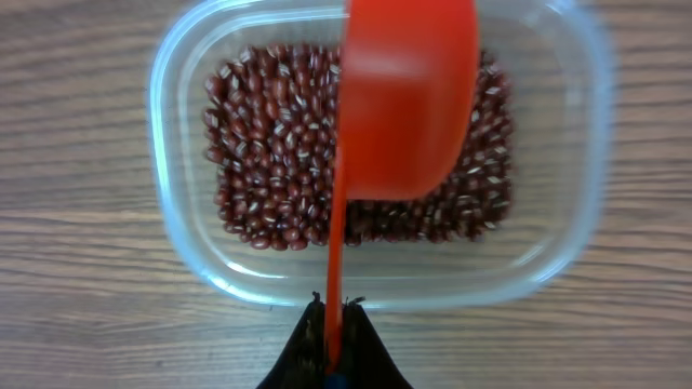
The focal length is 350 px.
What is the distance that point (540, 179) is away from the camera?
0.196 meters

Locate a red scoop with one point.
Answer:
(404, 97)

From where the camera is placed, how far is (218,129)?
0.148m

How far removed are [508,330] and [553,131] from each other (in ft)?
0.400

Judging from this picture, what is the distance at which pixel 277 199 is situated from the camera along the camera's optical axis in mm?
156

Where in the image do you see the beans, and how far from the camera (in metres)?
(270, 151), 0.154 metres

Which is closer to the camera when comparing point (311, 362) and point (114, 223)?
point (311, 362)

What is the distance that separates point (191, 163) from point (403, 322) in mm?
158

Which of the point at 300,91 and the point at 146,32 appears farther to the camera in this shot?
the point at 146,32

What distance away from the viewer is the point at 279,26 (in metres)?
0.180

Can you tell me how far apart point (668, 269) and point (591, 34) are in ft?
0.473

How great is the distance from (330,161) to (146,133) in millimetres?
114

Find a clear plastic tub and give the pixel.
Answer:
[178,233]

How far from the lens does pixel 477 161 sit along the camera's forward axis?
0.537ft

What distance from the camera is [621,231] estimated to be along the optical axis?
0.659 ft

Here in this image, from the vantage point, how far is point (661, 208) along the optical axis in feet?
0.647

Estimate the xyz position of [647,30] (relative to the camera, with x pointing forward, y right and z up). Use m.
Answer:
(0.178, 0.156, 0.083)

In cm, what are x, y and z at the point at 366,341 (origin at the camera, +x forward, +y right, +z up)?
(7.1, 0.5, -3.0)

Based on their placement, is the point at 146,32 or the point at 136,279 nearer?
the point at 146,32

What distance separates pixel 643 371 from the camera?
0.219m
